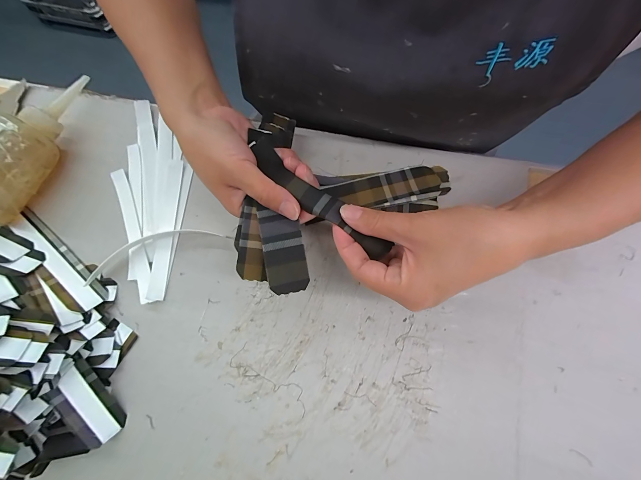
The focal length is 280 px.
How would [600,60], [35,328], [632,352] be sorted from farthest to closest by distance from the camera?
[632,352]
[35,328]
[600,60]

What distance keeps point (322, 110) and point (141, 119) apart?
0.20 meters

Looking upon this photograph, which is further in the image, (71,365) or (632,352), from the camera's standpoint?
(632,352)

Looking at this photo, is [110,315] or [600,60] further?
[110,315]

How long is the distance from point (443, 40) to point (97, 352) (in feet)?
1.22

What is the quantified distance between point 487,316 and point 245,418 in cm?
24.5

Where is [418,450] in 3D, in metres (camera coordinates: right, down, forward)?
(0.086, 0.186, 0.246)

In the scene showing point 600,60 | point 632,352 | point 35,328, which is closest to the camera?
point 600,60

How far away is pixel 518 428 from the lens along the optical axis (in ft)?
0.82

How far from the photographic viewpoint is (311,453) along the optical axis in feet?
0.81

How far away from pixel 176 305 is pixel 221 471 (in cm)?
15.1

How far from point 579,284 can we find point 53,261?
51.0 centimetres

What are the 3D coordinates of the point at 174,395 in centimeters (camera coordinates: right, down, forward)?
(-13.4, 14.3, 25.6)

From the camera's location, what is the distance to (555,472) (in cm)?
24.4

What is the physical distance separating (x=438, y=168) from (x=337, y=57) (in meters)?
0.16

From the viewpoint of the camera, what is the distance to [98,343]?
10.08 inches

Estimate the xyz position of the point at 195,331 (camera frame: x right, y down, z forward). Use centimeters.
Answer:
(-11.9, 8.8, 26.6)

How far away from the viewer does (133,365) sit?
0.855ft

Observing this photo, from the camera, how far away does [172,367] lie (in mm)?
261

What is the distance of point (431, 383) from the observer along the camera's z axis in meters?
0.26

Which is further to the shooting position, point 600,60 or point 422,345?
point 422,345

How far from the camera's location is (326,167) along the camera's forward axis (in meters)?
0.30

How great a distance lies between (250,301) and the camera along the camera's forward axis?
0.893ft
